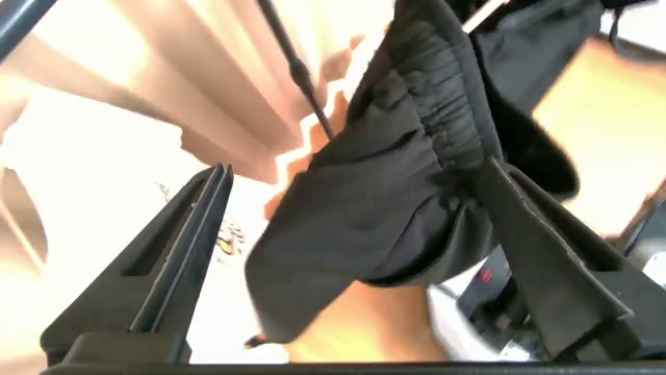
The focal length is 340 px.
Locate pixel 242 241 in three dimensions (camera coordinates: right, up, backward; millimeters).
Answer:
(-198, -121, -743)

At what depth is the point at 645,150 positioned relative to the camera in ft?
3.769

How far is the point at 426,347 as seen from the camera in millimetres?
1204

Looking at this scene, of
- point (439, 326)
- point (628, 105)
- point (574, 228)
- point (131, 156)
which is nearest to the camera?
point (574, 228)

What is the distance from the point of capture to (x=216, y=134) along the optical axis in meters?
0.914

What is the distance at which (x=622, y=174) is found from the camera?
1.148m

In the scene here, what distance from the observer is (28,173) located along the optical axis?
0.370 meters

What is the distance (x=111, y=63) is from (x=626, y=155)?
4.954 ft

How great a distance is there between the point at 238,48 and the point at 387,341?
1085 millimetres

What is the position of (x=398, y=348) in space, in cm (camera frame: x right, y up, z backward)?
(23.5, -59.2, -122.6)

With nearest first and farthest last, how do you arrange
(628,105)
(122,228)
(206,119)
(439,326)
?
(122,228)
(206,119)
(439,326)
(628,105)

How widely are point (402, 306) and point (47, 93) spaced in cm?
117.5

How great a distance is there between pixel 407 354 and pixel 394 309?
156 millimetres

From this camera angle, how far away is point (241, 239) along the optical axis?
741mm

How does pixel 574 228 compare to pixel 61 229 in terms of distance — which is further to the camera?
pixel 61 229

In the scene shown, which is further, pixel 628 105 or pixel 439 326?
pixel 628 105

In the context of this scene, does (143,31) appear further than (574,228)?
Yes

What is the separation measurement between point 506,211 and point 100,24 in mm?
682

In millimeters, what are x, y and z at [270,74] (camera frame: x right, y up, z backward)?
(-191, 336, -1023)

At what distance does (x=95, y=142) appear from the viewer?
49.5 cm

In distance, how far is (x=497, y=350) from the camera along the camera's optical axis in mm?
952

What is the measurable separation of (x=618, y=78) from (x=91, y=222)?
1617mm

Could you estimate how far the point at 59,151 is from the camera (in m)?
0.426
